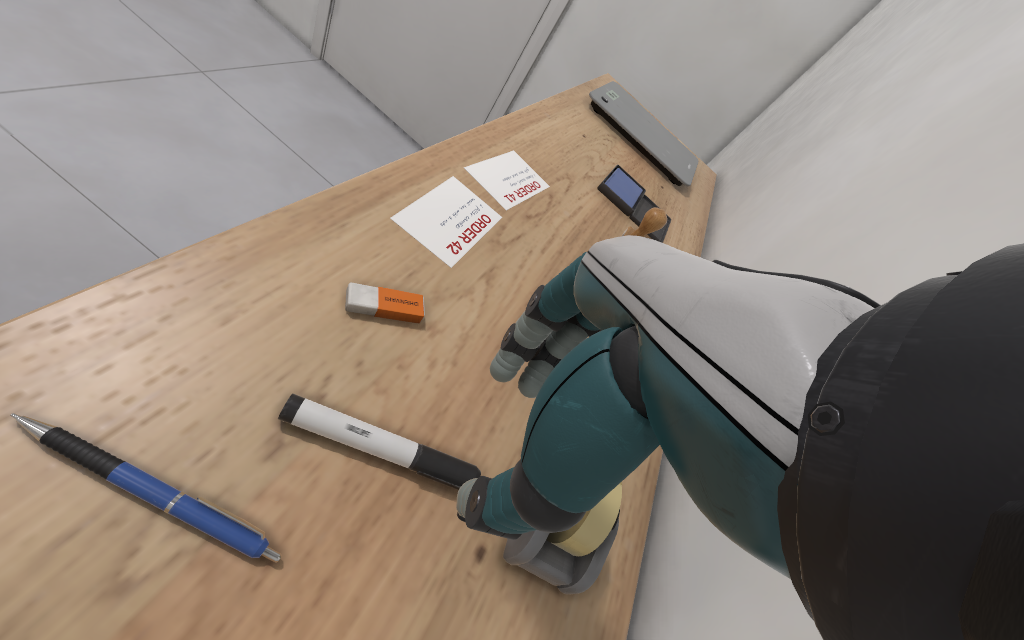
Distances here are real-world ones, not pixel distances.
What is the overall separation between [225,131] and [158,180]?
0.316m

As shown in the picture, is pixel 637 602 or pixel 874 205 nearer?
pixel 637 602

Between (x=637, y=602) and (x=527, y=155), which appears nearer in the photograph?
(x=637, y=602)

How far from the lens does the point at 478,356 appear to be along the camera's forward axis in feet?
1.188

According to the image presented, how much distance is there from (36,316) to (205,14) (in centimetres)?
205.9

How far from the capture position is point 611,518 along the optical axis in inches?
10.23

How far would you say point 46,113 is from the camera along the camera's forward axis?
1079 millimetres

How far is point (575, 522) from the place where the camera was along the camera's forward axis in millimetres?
107

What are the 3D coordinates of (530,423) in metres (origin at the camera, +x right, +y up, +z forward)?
(0.005, -0.026, 0.104)

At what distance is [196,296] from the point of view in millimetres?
267

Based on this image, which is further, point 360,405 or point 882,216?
point 882,216

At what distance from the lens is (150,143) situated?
3.895ft

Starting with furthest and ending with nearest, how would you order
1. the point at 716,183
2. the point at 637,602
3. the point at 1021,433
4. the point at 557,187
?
the point at 716,183
the point at 557,187
the point at 637,602
the point at 1021,433

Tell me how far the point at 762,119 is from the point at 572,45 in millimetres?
664

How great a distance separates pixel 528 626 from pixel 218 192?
1.426 metres

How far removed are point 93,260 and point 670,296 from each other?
4.414 feet

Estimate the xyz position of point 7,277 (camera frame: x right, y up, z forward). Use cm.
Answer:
(-106.3, 9.0, 85.7)

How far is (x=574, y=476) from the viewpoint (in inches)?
3.75

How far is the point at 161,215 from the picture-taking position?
1093 millimetres

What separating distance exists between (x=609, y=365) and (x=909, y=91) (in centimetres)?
77.0

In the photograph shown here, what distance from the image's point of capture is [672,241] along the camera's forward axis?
72.9cm

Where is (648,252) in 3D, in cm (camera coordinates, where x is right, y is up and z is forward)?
(3.6, 1.8, 10.8)

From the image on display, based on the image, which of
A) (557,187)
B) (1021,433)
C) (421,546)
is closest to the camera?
(1021,433)
